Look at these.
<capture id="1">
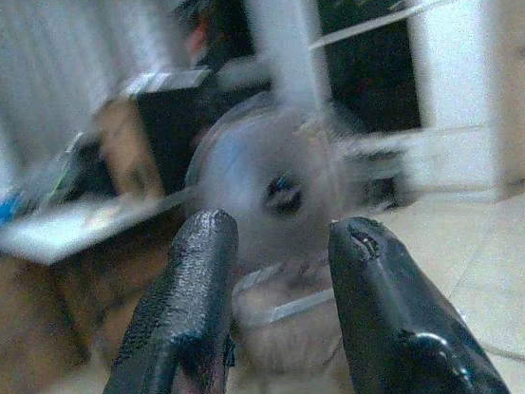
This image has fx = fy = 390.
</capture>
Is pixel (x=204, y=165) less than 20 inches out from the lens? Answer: nope
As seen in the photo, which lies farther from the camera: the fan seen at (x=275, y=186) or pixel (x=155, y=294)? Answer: fan seen at (x=275, y=186)
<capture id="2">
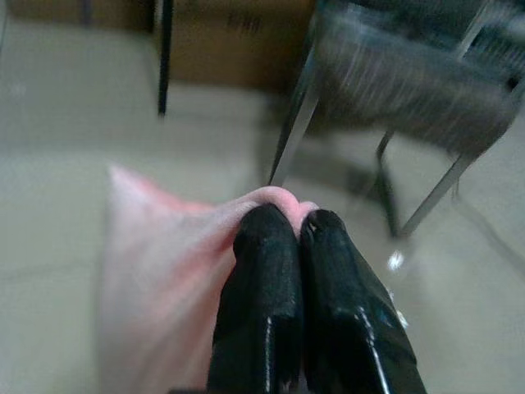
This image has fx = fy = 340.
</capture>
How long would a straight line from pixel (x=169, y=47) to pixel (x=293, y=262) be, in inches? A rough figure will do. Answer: 36
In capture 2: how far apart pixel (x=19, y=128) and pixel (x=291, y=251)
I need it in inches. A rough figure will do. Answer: 38
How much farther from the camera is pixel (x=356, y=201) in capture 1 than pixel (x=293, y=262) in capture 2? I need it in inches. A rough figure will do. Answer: 37
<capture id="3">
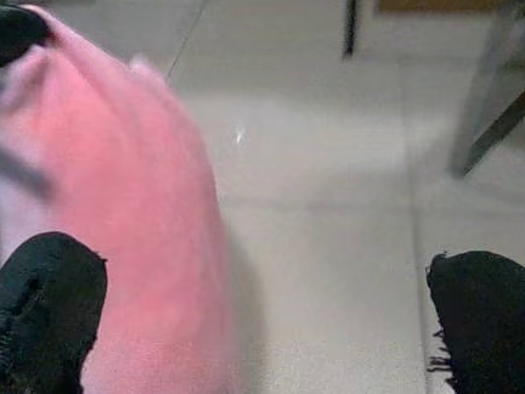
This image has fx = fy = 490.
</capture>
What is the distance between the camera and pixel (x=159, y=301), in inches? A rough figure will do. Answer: 14
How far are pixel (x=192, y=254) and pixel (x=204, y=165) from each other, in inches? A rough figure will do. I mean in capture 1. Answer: 34
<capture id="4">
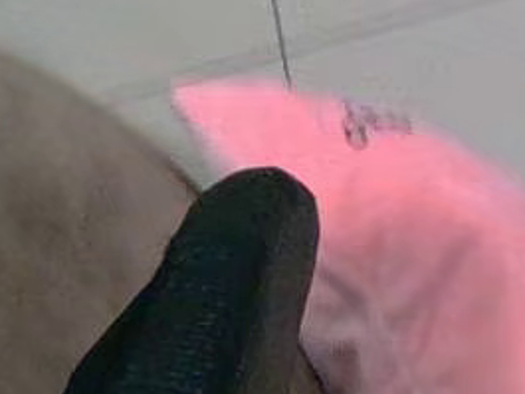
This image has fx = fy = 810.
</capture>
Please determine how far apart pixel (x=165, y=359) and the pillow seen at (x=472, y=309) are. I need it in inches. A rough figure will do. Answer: 10
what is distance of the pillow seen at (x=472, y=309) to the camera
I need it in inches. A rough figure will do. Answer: 12
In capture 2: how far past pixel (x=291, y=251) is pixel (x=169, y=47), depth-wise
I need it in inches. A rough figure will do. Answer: 31
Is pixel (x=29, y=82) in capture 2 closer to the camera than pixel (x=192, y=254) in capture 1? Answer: nope
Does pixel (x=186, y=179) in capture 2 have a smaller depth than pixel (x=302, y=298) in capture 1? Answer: yep
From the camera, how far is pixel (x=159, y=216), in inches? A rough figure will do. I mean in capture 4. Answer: 12
